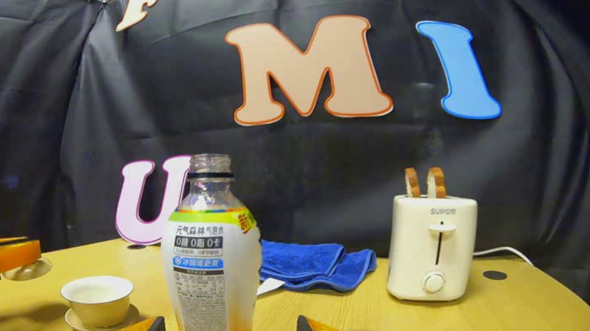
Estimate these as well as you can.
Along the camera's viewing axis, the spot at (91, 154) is 74.8cm out.
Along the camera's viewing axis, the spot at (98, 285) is 22.3cm out.
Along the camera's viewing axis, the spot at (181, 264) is 12.9cm out.
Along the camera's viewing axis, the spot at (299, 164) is 63.7cm out.
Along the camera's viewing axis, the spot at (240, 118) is 66.9cm out.
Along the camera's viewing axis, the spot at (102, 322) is 18.6cm out.
